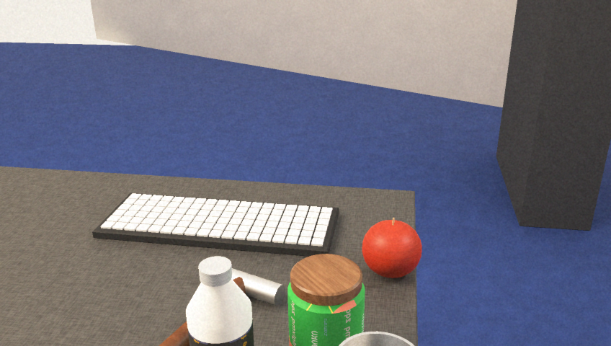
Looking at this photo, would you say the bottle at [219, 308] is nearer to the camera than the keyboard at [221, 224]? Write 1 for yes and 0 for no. 1
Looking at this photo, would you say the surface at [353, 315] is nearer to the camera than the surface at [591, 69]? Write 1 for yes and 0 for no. 1
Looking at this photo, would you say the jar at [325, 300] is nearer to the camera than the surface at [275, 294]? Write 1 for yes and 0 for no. 1
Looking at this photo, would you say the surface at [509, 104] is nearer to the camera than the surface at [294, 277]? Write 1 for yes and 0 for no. 0
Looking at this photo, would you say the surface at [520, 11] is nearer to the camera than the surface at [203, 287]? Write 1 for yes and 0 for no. 0
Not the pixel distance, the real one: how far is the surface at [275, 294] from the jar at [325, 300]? Somewhere around 18.1 cm.
